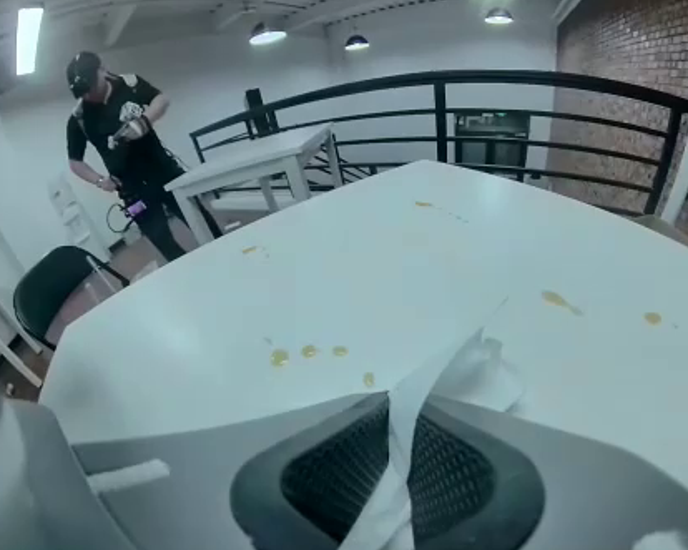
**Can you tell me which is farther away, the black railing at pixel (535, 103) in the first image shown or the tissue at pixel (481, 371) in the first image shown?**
the black railing

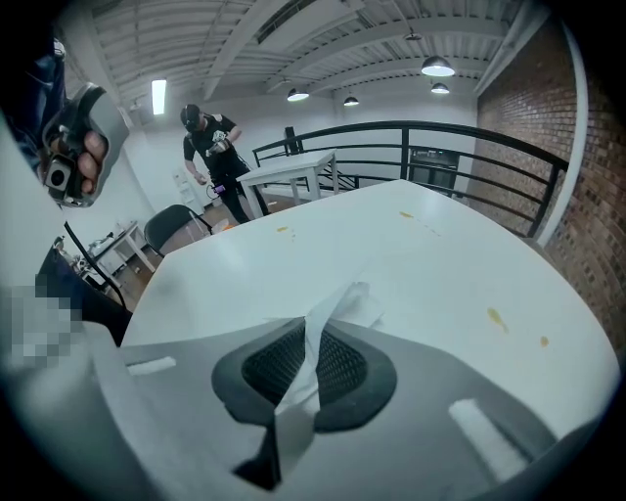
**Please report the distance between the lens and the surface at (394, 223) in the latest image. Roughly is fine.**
approx. 19 cm

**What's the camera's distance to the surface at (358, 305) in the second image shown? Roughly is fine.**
approx. 12 cm

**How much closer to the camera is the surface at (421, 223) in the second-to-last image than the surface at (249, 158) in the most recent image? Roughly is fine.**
347 cm

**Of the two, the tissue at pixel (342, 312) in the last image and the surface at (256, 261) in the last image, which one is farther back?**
the surface at (256, 261) in the last image

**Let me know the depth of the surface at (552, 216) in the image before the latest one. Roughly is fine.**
approx. 18 cm

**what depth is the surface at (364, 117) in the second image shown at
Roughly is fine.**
approx. 396 cm

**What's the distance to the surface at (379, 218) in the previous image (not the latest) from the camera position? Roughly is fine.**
approx. 25 cm

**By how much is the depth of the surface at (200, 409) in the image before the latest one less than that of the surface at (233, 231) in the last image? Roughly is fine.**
13 cm

